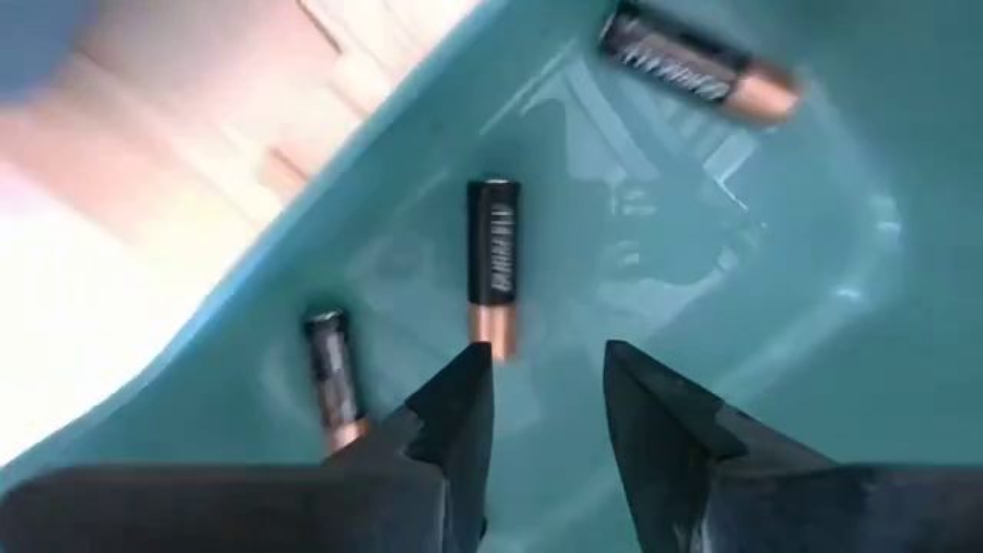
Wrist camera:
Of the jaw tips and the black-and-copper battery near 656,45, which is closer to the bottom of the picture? the jaw tips
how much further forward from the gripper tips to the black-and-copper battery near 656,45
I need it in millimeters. 32
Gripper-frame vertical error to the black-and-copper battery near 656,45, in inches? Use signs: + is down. -2.6
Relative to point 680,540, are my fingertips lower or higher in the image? higher
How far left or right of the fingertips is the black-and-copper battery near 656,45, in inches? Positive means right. +1.0
